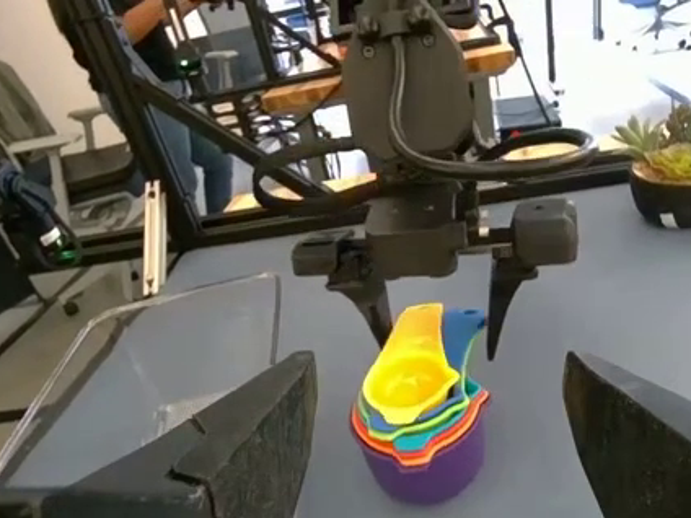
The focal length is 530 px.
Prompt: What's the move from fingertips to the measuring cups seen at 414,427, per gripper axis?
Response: The fingertips will meet the measuring cups seen at 414,427 after a gripper-frame move of 0.1 inches left, 4.7 inches down and 6.1 inches forward.

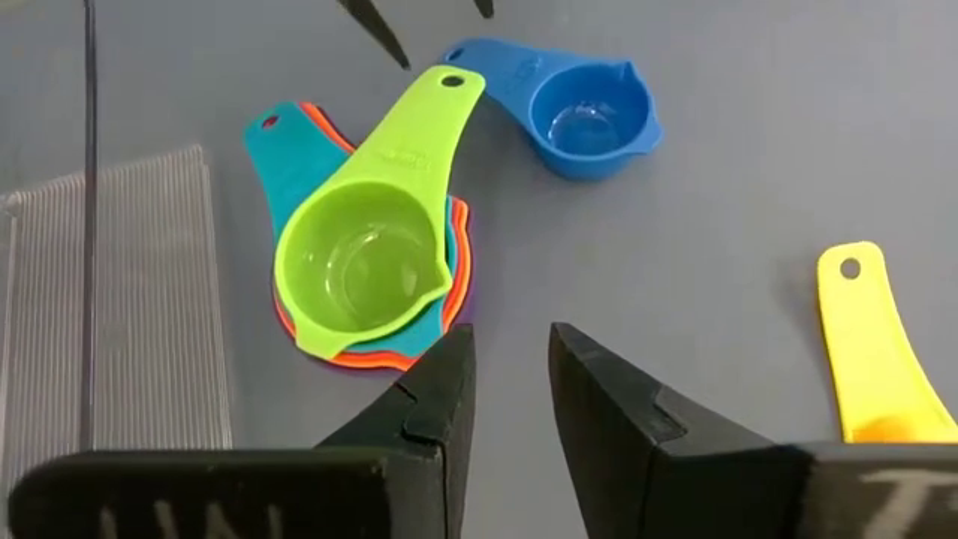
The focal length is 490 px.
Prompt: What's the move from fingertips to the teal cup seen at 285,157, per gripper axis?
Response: The fingertips will meet the teal cup seen at 285,157 after a gripper-frame move of 3.6 inches left, 1.0 inches up and 4.5 inches forward.

